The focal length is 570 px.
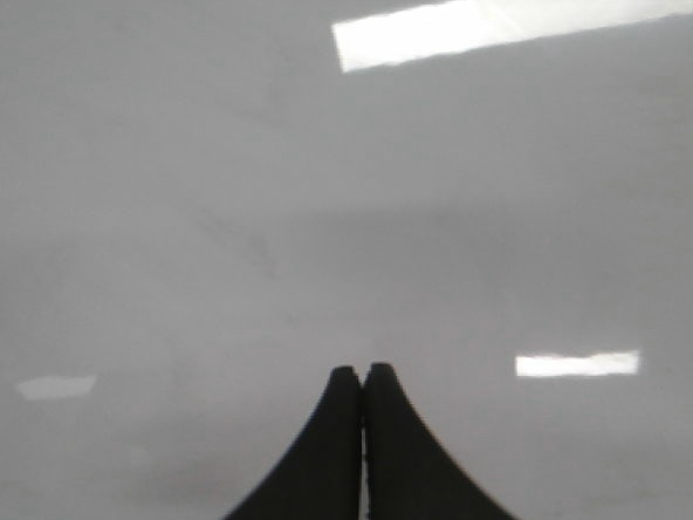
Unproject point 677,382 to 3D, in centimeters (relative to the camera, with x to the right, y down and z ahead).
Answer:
(9.4, 3.5, 16.2)

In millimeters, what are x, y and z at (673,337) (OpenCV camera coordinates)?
(93, 22, 163)

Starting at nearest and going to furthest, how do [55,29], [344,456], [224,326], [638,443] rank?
[344,456], [638,443], [224,326], [55,29]

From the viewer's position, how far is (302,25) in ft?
0.64

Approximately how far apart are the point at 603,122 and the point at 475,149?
38 mm

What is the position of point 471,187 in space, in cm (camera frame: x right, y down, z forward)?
(3.9, -2.3, 17.8)

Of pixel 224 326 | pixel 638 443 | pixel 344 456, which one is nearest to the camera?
pixel 344 456

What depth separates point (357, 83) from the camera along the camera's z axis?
0.19 metres

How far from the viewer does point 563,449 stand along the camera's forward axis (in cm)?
16.7

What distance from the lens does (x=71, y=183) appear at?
208 millimetres

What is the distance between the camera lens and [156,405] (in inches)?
7.66

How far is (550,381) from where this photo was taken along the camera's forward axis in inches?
6.66

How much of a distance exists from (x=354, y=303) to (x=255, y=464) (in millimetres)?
60

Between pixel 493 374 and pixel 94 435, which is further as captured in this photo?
pixel 94 435

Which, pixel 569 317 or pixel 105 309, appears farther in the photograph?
pixel 105 309

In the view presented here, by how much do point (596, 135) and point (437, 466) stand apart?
13.1 cm

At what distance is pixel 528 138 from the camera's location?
0.18 metres

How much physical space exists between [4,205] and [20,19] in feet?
0.23

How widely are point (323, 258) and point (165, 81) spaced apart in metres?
0.09

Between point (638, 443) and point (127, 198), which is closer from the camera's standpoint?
point (638, 443)

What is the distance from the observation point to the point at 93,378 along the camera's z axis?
20.0cm

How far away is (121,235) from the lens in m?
0.20

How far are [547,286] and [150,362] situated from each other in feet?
0.43
